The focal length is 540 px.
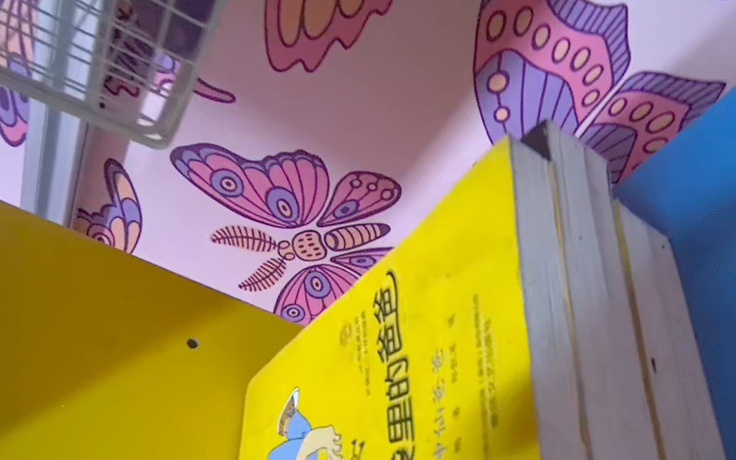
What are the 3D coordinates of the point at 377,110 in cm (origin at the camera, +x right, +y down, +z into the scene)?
(1.0, -7.5, 39.1)

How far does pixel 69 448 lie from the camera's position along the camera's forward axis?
0.257 meters

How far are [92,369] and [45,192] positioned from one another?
0.669 feet

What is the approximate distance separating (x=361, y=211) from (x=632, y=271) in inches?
11.92

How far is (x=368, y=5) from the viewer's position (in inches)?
13.55

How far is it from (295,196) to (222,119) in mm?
77

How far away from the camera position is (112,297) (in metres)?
0.306

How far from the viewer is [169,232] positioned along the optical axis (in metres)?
0.512

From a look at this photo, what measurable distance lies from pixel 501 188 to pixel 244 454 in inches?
7.90

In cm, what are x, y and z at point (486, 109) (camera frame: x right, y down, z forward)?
(8.3, -7.5, 37.3)

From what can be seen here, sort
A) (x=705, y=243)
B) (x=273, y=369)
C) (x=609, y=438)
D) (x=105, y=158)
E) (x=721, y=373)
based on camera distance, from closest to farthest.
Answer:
(x=609, y=438), (x=721, y=373), (x=705, y=243), (x=273, y=369), (x=105, y=158)

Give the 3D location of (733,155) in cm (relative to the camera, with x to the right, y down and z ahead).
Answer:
(13.2, -2.5, 18.3)

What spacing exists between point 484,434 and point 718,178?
0.431 feet

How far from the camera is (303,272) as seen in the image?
0.519 meters

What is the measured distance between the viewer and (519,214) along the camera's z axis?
145 millimetres

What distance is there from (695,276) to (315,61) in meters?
0.272

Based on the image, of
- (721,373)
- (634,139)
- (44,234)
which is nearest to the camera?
(721,373)

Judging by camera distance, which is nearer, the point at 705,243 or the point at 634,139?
the point at 705,243

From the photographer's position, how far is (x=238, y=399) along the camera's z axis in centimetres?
30.5

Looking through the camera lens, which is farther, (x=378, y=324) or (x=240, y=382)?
(x=240, y=382)

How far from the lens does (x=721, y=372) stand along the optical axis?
15.2cm

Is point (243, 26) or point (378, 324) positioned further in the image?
point (243, 26)

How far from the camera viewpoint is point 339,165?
0.429 meters
